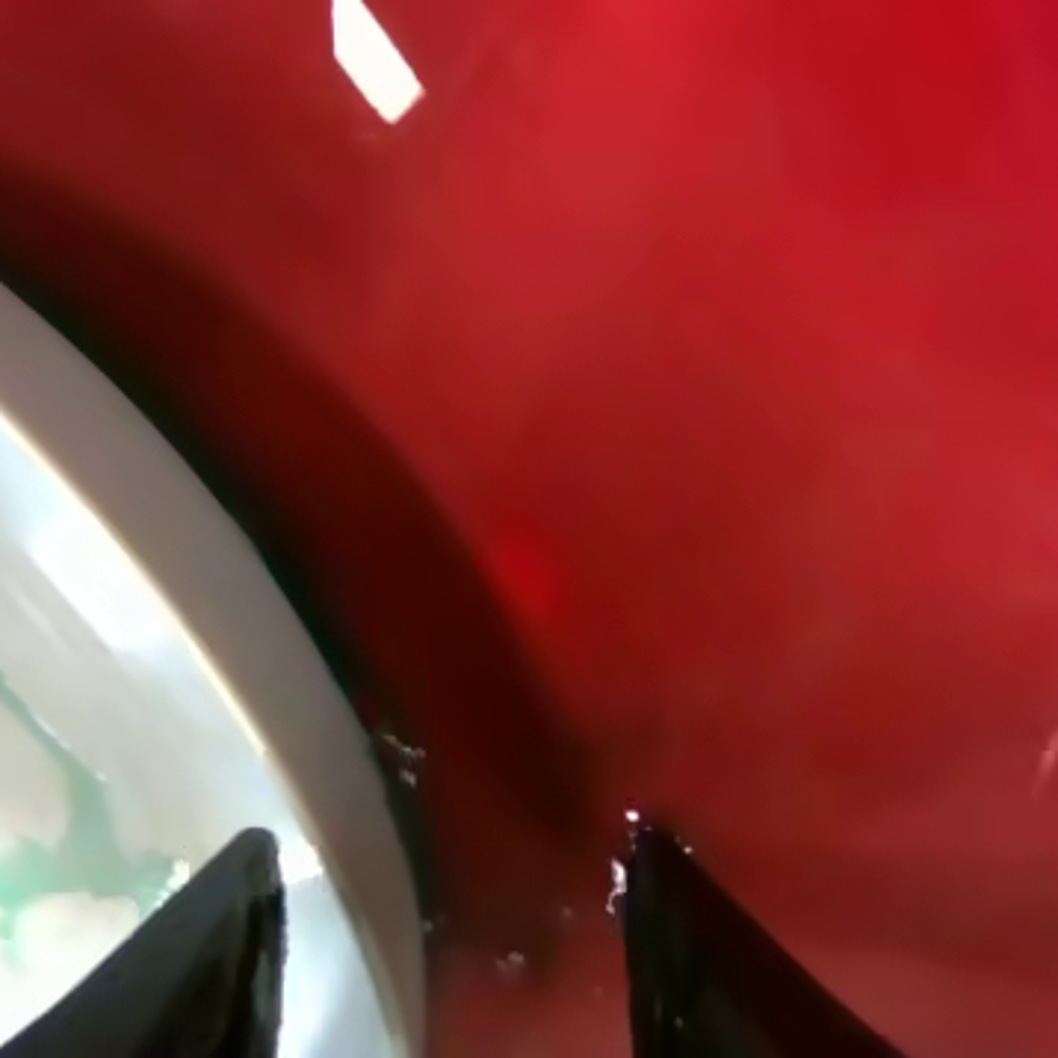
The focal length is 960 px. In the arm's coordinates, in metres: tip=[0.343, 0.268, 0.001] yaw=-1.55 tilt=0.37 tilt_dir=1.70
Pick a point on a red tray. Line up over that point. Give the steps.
Red tray: at (849, 438)
Going straight down, the gripper lands at: (480, 821)
Offset right in the image ≈ 0.028 m
Offset up in the image ≈ 0.048 m
Image right, in the arm's axes = (cos(yaw), sin(yaw)) = (cos(-1.55), sin(-1.55)) = (0.021, -1.000)
Image up, in the arm's axes = (-sin(yaw), cos(yaw)) = (1.000, 0.021)
Move = offset right × image right + offset up × image up = 0.028 × (0.021, -1.000) + 0.048 × (1.000, 0.021) = (0.049, -0.027) m
Goal = tip + move = (0.343, 0.268) + (0.049, -0.027) = (0.392, 0.241) m
Length of the move = √(0.049² + (-0.027)²) = 0.056 m
Already lined up (within 0.02 m)? 0.056 ≥ 0.02, so no
